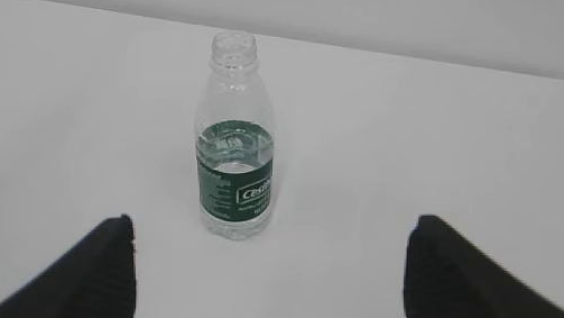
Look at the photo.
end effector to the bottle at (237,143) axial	9.7 inches.
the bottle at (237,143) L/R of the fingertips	Left.
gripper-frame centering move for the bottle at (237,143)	Left by 0.7 inches, down by 4.0 inches.
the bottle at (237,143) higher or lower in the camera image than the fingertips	Higher.
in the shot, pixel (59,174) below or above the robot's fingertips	Above.
